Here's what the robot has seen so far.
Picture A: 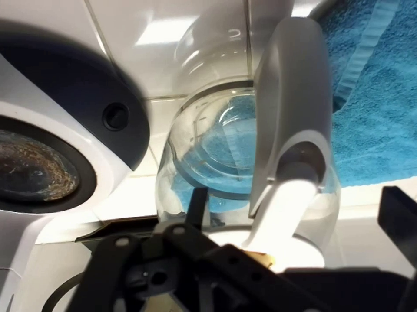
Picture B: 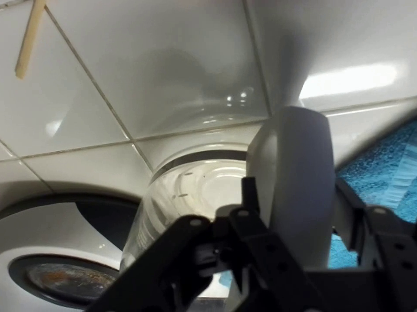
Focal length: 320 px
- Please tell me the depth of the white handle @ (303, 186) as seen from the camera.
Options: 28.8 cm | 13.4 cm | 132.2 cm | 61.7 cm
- 13.4 cm
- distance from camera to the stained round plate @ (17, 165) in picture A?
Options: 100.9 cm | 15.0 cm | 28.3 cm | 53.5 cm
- 28.3 cm
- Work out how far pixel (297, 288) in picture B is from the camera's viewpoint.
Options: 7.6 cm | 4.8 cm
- 7.6 cm
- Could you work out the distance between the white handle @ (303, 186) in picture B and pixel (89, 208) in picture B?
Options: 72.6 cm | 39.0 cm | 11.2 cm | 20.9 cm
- 20.9 cm
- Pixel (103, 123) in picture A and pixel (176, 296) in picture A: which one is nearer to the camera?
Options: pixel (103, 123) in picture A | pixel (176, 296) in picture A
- pixel (176, 296) in picture A
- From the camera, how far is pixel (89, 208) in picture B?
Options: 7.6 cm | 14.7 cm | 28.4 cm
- 28.4 cm
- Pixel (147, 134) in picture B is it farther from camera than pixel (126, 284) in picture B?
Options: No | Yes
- Yes
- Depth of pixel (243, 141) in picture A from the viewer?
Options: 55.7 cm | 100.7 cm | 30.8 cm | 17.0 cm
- 30.8 cm
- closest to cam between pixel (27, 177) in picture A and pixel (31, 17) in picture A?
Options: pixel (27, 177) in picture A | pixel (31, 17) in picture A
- pixel (31, 17) in picture A
